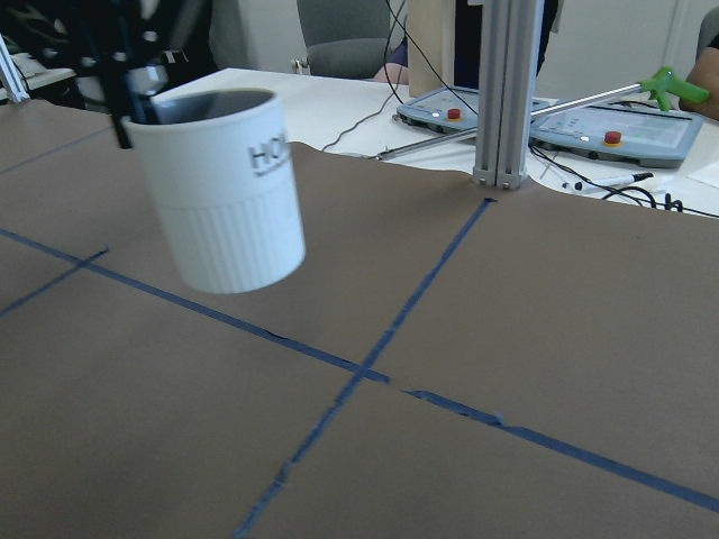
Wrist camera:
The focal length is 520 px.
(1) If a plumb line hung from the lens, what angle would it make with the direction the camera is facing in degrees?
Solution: about 55°
